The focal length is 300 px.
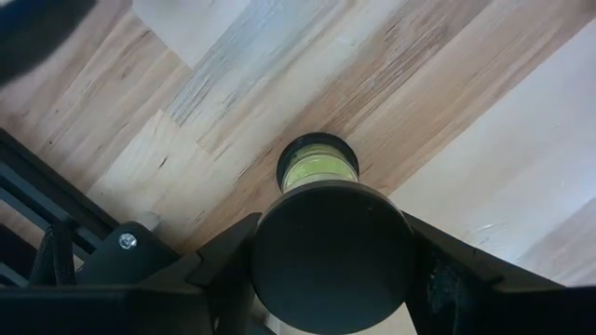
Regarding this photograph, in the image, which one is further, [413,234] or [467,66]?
[467,66]

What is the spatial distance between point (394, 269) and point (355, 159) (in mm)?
97

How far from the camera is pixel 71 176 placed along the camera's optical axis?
0.593ft

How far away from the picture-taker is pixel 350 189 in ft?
0.258

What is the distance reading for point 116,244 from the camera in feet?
0.535

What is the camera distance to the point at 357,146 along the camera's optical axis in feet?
0.572

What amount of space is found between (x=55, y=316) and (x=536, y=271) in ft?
0.810

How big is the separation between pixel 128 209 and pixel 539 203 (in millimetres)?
252

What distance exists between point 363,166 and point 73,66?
172 millimetres

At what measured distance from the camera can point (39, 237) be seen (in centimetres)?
18.1

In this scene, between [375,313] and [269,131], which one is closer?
[375,313]

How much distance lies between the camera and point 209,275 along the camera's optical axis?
0.061 m

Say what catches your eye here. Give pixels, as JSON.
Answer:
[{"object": "hourglass", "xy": [319, 172]}]

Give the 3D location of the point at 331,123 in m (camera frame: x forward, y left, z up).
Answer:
(0.171, -0.018, 0.027)

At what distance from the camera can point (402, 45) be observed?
6.30 inches

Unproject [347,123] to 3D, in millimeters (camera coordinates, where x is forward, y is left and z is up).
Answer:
(171, -27, 27)

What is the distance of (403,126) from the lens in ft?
0.561
